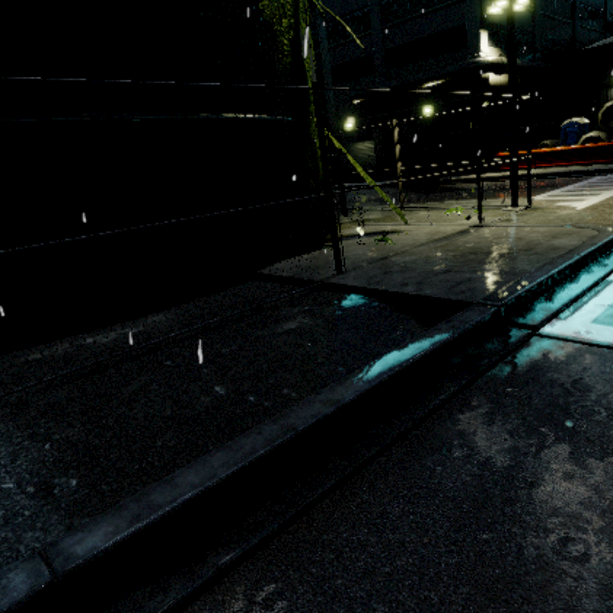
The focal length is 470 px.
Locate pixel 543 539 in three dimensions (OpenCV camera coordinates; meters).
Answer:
(1.30, 1.27, 2.42)

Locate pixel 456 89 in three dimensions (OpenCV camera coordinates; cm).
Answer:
(1033, -1482, 3046)

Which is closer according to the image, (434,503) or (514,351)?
(434,503)

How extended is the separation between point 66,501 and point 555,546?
334 cm

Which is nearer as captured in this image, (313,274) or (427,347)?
(427,347)

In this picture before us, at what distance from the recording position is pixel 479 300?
17.8ft

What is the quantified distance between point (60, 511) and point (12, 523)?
0.28m

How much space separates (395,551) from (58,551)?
1.79m

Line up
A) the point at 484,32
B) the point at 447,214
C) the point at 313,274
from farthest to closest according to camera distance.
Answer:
the point at 484,32 > the point at 447,214 > the point at 313,274

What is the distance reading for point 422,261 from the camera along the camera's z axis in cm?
793

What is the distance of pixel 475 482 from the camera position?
2.93 meters

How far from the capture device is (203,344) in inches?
236

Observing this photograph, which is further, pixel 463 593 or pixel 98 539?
pixel 98 539

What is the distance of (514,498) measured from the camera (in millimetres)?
2736

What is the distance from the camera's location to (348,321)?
614 centimetres

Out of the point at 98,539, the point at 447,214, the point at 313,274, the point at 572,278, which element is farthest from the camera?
the point at 447,214

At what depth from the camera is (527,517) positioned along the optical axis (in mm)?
2580

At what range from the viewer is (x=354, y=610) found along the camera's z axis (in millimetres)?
2278

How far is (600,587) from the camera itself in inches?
82.6

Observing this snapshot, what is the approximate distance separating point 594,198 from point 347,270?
35.8 feet

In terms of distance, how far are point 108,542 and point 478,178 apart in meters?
10.2

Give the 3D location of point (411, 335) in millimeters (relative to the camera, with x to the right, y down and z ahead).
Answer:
(1384, 372, 5908)

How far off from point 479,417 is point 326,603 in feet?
6.25
